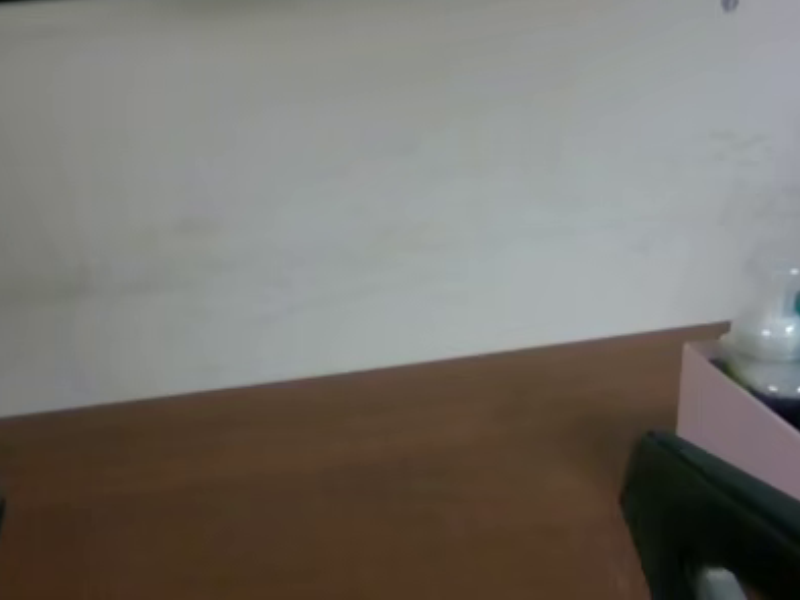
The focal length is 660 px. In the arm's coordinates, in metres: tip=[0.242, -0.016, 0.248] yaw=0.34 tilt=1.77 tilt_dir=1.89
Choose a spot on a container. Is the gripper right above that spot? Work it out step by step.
Container: at (754, 422)
Spot straight below the gripper: below the image
Offset right in the image ≈ 0.255 m
Offset up in the image ≈ 0.276 m
Image right, in the arm's axes = (cos(yaw), sin(yaw)) = (cos(0.34), sin(0.34)) = (0.943, 0.333)
Image up, in the arm's axes = (-sin(yaw), cos(yaw)) = (-0.333, 0.943)
Move = offset right × image right + offset up × image up = 0.255 × (0.943, 0.333) + 0.276 × (-0.333, 0.943) = (0.149, 0.345) m
Target = tip + move = (0.242, -0.016) + (0.149, 0.345) = (0.391, 0.329) m
Length of the move = √(0.149² + 0.345²) = 0.376 m
Lined up (within 0.02 m)? 0.376 ≥ 0.02, so no
